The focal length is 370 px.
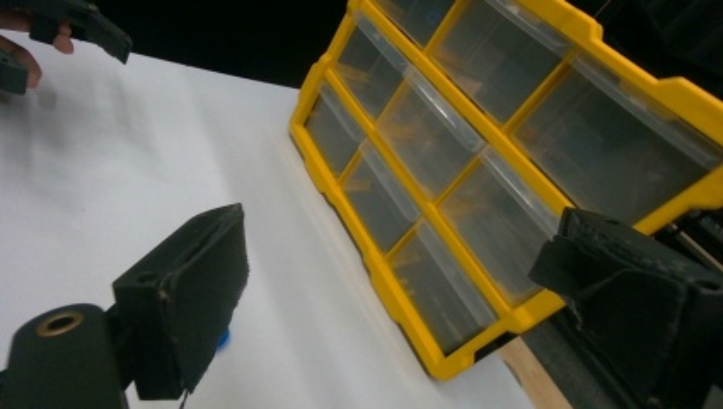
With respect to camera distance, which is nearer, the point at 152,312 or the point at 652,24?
the point at 152,312

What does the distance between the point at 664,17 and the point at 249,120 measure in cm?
193.6

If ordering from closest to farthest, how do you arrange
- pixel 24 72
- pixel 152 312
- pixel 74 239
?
pixel 152 312 < pixel 24 72 < pixel 74 239

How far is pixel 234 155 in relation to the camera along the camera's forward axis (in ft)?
1.498

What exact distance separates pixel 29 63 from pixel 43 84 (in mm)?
53

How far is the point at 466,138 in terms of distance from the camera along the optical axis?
0.329 metres

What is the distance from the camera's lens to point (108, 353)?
5.4 centimetres

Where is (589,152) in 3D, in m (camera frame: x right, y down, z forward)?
(0.169, -0.038, 0.272)

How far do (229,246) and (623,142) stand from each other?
0.278m

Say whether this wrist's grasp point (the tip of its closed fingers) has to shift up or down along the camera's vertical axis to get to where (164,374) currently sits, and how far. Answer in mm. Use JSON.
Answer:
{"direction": "down", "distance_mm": 24}

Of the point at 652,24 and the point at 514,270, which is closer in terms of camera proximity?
the point at 514,270

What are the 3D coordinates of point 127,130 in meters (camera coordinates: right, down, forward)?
(-0.251, -0.079, 0.396)

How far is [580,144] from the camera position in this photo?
0.276 m

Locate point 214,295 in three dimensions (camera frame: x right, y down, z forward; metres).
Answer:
(-0.030, 0.019, 0.077)

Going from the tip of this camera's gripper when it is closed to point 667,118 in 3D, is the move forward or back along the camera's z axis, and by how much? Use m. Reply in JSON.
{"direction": "forward", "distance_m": 0.119}

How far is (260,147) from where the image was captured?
1.624ft

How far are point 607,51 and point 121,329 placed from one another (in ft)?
1.012

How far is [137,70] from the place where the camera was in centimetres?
47.4

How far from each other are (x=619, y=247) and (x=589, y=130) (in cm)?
23.8

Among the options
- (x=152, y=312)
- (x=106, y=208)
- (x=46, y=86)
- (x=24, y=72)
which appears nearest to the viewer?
(x=152, y=312)

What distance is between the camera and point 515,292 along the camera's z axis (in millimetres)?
313

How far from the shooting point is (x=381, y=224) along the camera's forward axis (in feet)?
1.406

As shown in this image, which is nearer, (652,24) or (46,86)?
(46,86)

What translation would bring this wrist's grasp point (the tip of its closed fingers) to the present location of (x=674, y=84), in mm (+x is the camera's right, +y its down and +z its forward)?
(183, -80, 113)

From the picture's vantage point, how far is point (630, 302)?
0.226ft

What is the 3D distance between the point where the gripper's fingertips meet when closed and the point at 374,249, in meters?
0.322

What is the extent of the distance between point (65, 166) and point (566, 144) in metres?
0.428
